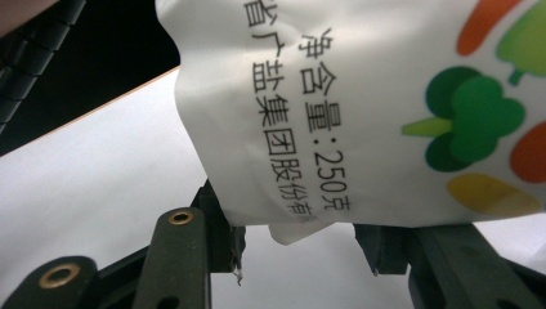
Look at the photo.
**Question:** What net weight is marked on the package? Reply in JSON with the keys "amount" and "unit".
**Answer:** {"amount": 250, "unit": "克"}

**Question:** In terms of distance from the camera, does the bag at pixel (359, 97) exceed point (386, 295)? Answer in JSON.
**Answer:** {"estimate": false}

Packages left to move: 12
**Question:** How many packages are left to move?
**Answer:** There are 12 packages left to move.

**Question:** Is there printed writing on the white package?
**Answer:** Yes, there is.

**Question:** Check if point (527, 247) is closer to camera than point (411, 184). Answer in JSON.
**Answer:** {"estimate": false}

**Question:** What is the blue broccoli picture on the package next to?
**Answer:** The broccoli picture is green, not blue, and it is next to other colorful vegetable-like shapes.

